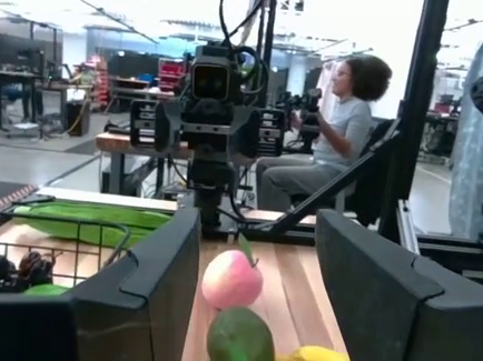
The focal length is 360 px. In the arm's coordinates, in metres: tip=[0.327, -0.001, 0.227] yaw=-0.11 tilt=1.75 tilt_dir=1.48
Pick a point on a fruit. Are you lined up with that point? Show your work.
Fruit: at (240, 340)
Where the gripper would land, going straight down: below the picture
Offset right in the picture ≈ 0.016 m
Offset up in the picture ≈ 0.208 m
Picture right, in the arm's axes = (cos(yaw), sin(yaw)) = (cos(-0.11), sin(-0.11)) = (0.994, -0.110)
Picture up, in the arm's axes = (-sin(yaw), cos(yaw)) = (0.110, 0.994)
Move = offset right × picture right + offset up × picture up = 0.016 × (0.994, -0.110) + 0.208 × (0.110, 0.994) = (0.039, 0.205) m
Target = tip + move = (0.327, -0.001) + (0.039, 0.205) = (0.366, 0.204) m
Length of the move = √(0.039² + 0.205²) = 0.209 m
Lined up (within 0.02 m)? 0.209 ≥ 0.02, so no
